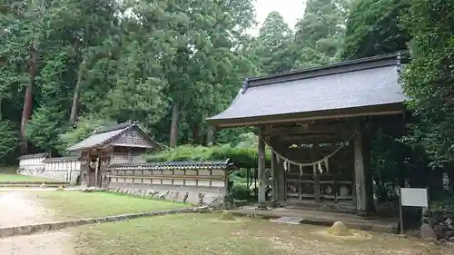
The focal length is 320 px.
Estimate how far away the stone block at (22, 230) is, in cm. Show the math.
Edges: (14, 230), (31, 229)
Real size ≈ 38.5 cm
Size in pixels = √((31 − 14)² + (230 − 229)²) = 17 px
Depth = focal length × real size ÷ size in pixels = 320 × 38.5 ÷ 17 = 724.7 cm
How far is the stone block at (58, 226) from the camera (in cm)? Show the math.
Edges: (50, 226), (65, 225)
Real size ≈ 36.3 cm
Size in pixels = √((65 − 50)² + (226 − 225)²) = 15 px
Depth = focal length × real size ÷ size in pixels = 320 × 36.3 ÷ 15 = 774.4 cm
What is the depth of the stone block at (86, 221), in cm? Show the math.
Edges: (80, 223), (94, 221)
Real size ≈ 37.5 cm
Size in pixels = √((94 − 80)² + (223 − 221)²) = 14 px
Depth = focal length × real size ÷ size in pixels = 320 × 37.5 ÷ 14 = 857.1 cm
